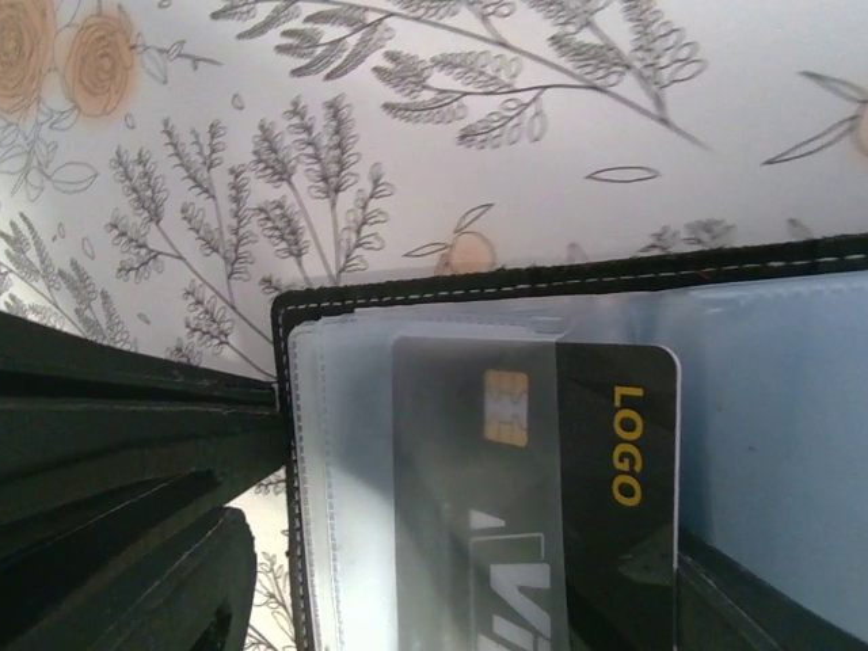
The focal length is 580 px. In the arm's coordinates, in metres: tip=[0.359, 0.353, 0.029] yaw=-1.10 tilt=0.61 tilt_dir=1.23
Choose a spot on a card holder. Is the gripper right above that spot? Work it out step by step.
Card holder: pixel (827, 332)
Spot straight below the gripper: (446, 531)
Offset right in the image ≈ 0.055 m
Offset up in the image ≈ 0.034 m
Image right, in the arm's axes = (cos(yaw), sin(yaw)) = (cos(-1.10), sin(-1.10)) = (0.454, -0.891)
Image up, in the arm's axes = (-sin(yaw), cos(yaw)) = (0.891, 0.454)
Move = offset right × image right + offset up × image up = 0.055 × (0.454, -0.891) + 0.034 × (0.891, 0.454) = (0.055, -0.034) m
Goal = tip + move = (0.359, 0.353) + (0.055, -0.034) = (0.414, 0.319) m
Distance to move = √(0.055² + (-0.034)²) = 0.065 m
Lined up (within 0.02 m)? 0.065 ≥ 0.02, so no
